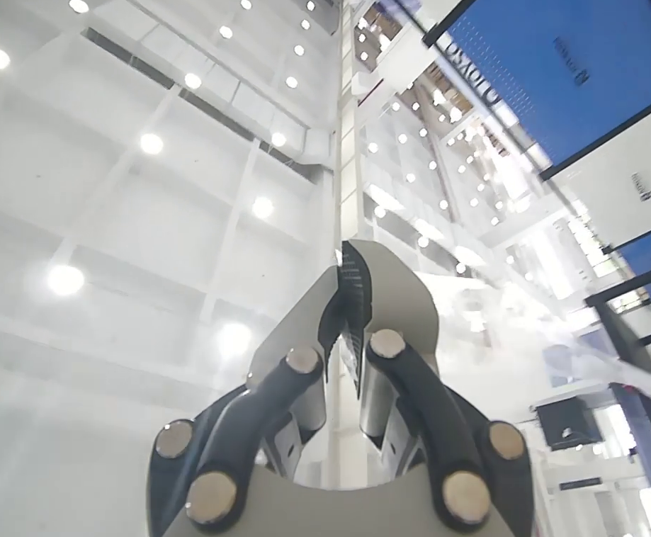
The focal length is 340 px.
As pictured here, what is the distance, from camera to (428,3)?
175.1 cm

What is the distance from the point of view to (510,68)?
6.153 feet

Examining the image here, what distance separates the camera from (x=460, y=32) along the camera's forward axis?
5.947ft

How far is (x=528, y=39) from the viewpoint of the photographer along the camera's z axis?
1739 millimetres

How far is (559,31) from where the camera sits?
1.670 m

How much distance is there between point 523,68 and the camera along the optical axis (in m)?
1.856
